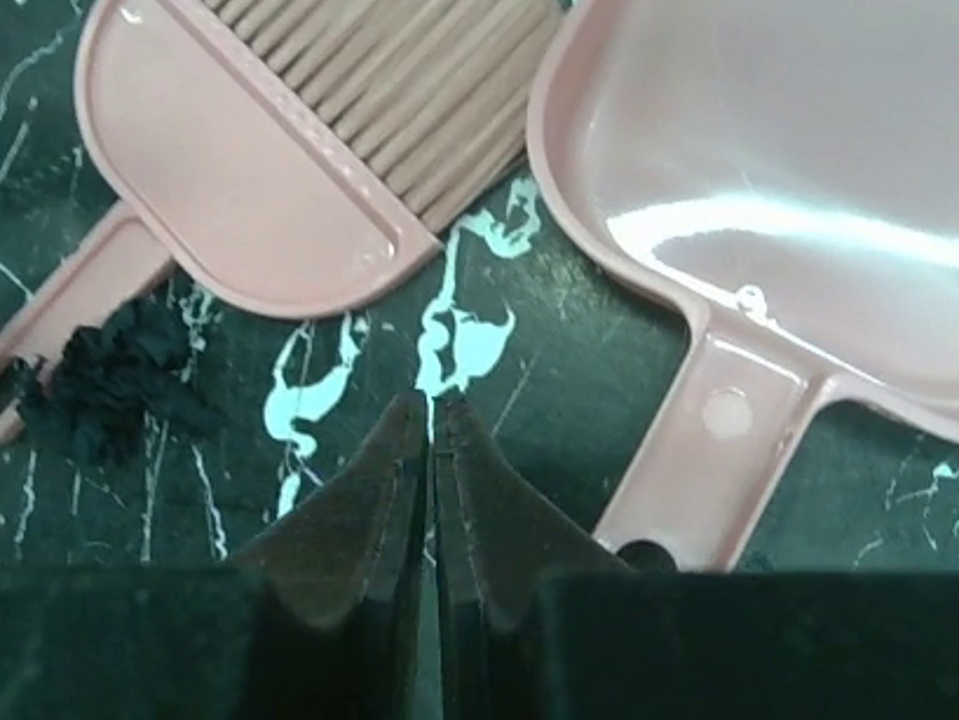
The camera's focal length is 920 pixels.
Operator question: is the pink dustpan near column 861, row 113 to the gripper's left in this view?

no

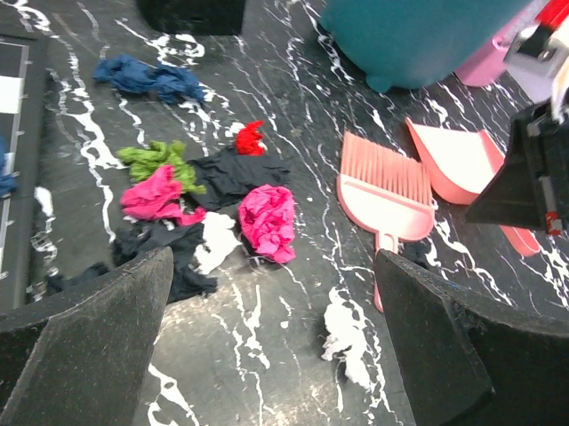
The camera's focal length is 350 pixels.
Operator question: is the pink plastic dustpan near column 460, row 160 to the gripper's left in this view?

no

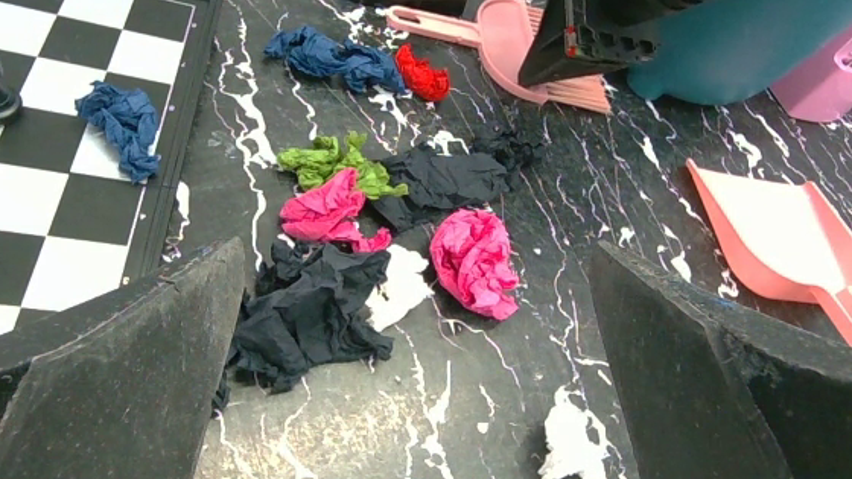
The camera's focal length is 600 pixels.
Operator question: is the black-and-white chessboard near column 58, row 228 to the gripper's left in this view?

yes

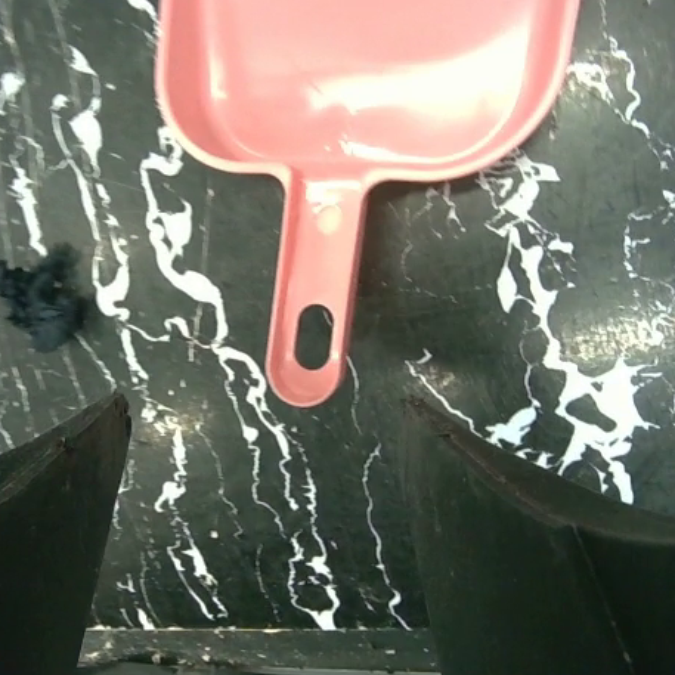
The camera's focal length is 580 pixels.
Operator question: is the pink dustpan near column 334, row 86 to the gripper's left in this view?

no

